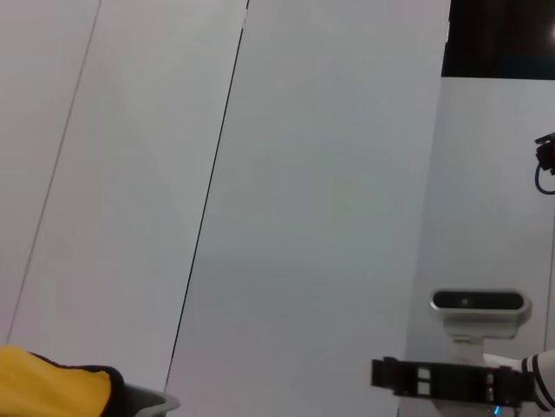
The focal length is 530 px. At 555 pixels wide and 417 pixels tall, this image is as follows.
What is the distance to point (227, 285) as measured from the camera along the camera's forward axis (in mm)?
927

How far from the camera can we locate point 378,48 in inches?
38.87

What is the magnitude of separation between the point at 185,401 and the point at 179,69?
548mm

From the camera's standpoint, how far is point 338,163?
947 millimetres

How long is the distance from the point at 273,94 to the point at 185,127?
8.28 inches

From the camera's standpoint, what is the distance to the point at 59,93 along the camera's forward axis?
607 mm

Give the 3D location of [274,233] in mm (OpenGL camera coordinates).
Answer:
(5, -40, -936)

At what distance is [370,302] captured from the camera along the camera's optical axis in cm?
87.7

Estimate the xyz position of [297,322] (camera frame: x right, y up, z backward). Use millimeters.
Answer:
(42, -189, -891)

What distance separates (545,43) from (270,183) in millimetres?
3904

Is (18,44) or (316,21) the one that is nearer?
(18,44)

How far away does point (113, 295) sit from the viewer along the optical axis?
28.88 inches

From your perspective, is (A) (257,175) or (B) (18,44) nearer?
(B) (18,44)

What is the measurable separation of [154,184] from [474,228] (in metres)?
1.007

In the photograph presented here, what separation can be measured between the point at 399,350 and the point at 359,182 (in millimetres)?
290

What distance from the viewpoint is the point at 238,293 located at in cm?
92.0

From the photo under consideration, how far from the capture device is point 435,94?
94.4cm

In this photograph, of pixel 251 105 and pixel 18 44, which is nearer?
pixel 18 44

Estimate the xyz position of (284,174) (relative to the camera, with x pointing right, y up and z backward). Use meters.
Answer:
(0.024, 0.067, -0.961)

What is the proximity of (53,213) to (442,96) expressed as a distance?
1.311 meters

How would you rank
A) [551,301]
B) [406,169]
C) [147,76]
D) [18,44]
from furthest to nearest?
[551,301], [406,169], [147,76], [18,44]

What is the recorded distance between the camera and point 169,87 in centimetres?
82.9

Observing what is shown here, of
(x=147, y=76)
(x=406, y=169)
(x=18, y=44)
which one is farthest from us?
(x=406, y=169)
